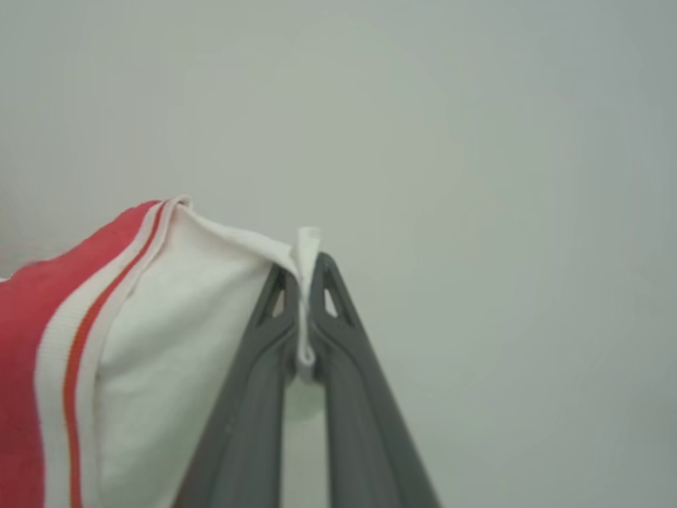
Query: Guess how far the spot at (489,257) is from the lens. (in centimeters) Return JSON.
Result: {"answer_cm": 30.7}
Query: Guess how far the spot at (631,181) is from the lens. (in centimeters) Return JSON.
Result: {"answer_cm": 28.9}
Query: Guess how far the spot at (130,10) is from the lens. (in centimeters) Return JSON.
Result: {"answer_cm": 26.8}
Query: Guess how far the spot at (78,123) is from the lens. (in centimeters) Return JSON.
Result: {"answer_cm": 25.9}
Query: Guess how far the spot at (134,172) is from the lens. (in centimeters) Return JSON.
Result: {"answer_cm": 26.9}
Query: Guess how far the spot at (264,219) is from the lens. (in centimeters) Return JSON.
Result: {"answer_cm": 28.3}
